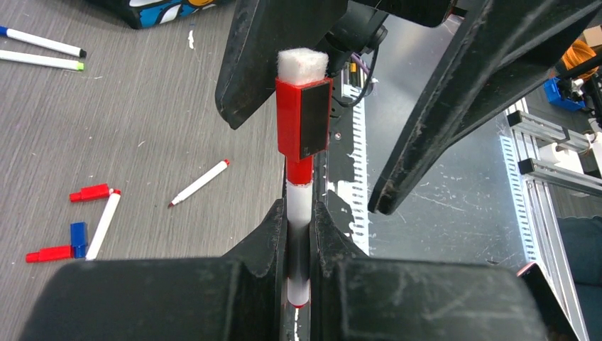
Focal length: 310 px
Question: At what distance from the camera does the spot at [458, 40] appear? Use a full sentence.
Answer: In this image, the depth of the spot at [458, 40] is roughly 2.4 in.

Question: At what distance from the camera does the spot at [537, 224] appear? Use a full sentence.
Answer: In this image, the depth of the spot at [537, 224] is roughly 23.2 in.

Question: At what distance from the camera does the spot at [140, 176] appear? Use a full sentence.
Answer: In this image, the depth of the spot at [140, 176] is roughly 13.4 in.

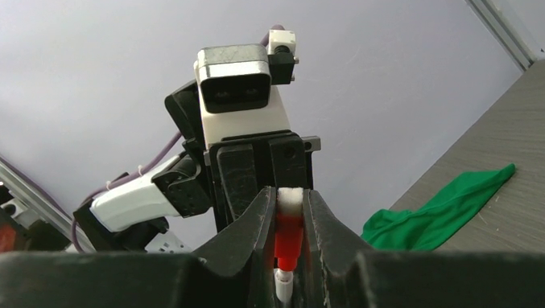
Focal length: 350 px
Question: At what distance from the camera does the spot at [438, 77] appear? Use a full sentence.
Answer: In this image, the depth of the spot at [438, 77] is roughly 31.4 in.

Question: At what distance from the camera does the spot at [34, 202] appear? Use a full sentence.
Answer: In this image, the depth of the spot at [34, 202] is roughly 30.2 in.

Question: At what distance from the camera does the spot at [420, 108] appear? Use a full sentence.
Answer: In this image, the depth of the spot at [420, 108] is roughly 31.5 in.

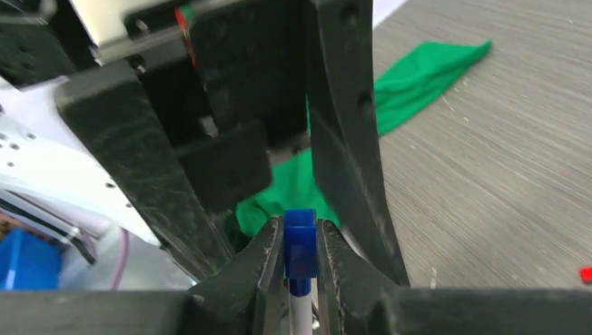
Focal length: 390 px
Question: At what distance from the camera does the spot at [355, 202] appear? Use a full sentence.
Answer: In this image, the depth of the spot at [355, 202] is roughly 6.2 in.

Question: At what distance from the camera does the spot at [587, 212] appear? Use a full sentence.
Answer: In this image, the depth of the spot at [587, 212] is roughly 13.9 in.

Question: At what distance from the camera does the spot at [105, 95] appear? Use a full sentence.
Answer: In this image, the depth of the spot at [105, 95] is roughly 4.2 in.

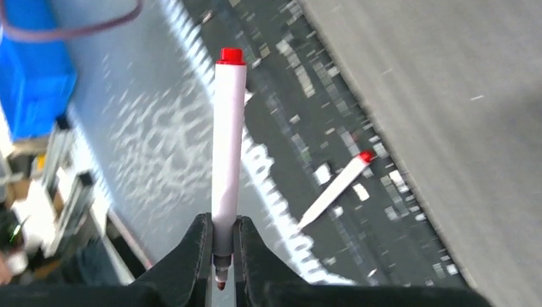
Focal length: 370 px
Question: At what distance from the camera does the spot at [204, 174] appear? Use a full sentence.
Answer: In this image, the depth of the spot at [204, 174] is roughly 15.6 in.

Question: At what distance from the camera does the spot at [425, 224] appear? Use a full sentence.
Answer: In this image, the depth of the spot at [425, 224] is roughly 9.7 in.

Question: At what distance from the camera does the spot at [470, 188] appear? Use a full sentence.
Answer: In this image, the depth of the spot at [470, 188] is roughly 8.8 in.

